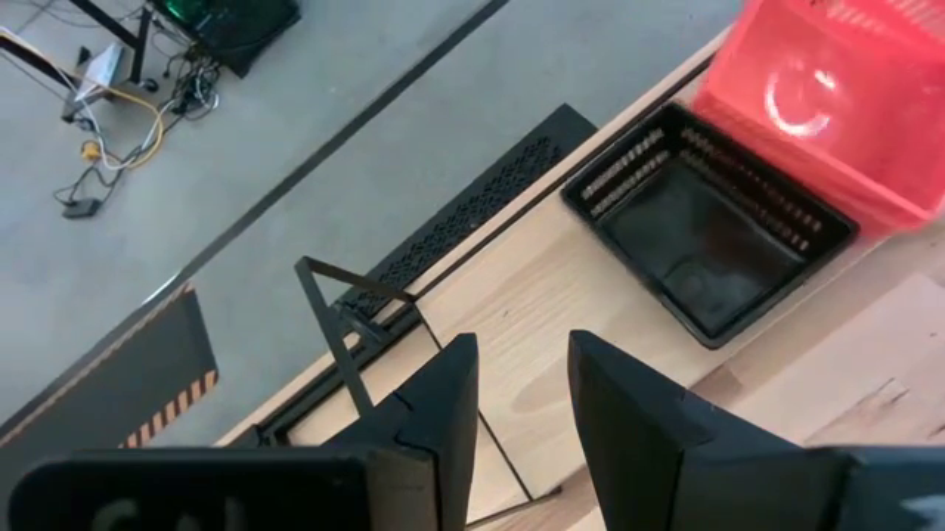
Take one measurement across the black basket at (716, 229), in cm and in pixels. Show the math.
Actual size ≈ 15.8 cm
Edge pixels: (631, 130), (787, 294)
Size in pixels = √((787 - 631)² + (294 - 130)²) = 226 px
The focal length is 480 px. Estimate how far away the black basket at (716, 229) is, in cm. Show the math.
Distance from the camera = focal length × actual size / size in pixels = 480 × 15.8 / 226 = 33.6 cm
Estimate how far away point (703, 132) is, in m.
0.355
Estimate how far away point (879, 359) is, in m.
0.336
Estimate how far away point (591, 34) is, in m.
1.639
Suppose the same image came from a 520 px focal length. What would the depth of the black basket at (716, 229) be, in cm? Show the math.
Distance from the camera = focal length × actual size / size in pixels = 520 × 15.8 / 226 = 36.4 cm
